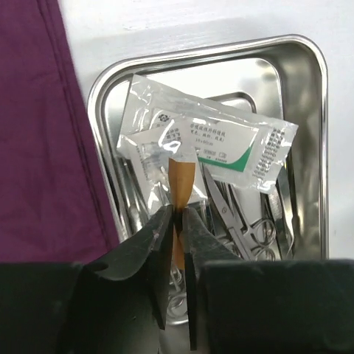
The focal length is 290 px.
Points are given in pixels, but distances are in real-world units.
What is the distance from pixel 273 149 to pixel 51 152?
6.45 inches

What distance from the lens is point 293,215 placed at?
10.29 inches

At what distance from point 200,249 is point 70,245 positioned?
162mm

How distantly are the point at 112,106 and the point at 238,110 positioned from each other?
92mm

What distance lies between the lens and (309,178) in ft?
0.75

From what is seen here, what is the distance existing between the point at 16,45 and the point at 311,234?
260 mm

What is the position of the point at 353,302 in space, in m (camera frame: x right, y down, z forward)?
(0.019, 0.014, 0.030)

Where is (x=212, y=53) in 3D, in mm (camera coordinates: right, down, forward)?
(22, -74, 172)

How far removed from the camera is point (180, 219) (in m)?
0.14

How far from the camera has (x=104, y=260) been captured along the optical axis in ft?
0.26

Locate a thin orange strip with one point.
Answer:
[180, 181]

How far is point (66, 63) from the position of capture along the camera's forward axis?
189mm

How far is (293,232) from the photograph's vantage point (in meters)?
0.27

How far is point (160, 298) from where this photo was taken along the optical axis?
11.2 centimetres

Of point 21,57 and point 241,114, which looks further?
point 241,114

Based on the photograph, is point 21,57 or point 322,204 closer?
point 21,57

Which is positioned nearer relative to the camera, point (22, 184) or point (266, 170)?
point (22, 184)

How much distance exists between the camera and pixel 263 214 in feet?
0.86
